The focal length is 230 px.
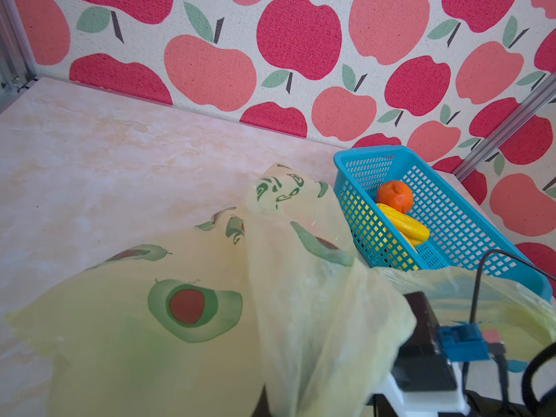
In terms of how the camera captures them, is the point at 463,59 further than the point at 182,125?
Yes

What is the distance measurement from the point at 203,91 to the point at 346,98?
348 millimetres

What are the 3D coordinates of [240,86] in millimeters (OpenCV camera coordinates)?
(-82, -263, 536)

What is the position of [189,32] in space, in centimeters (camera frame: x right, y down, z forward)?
(-16.8, -31.8, 45.8)

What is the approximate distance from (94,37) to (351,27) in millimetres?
497

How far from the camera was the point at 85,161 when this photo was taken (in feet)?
1.202

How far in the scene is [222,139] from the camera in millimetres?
499

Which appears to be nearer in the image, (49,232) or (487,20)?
(49,232)

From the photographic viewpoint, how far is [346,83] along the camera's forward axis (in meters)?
0.556

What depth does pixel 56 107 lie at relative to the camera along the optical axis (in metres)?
0.414

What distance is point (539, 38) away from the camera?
0.519 m

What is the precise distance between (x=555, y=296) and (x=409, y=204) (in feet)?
1.743

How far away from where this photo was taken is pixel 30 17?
16.71 inches

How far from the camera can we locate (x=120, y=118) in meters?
0.445

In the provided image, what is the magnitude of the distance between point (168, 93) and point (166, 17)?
13.5cm

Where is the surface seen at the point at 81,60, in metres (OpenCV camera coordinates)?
(-0.377, -0.268, 0.475)

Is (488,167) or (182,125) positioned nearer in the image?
(182,125)

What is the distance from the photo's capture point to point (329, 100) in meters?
0.582

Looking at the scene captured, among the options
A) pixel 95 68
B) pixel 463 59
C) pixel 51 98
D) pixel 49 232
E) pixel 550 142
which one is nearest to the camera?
pixel 49 232

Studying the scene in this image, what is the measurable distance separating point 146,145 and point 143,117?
0.260 ft

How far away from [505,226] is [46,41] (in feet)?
3.933

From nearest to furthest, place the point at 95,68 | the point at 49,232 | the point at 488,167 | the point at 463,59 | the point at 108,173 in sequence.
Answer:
the point at 49,232
the point at 108,173
the point at 95,68
the point at 463,59
the point at 488,167

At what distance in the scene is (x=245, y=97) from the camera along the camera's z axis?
0.554 m
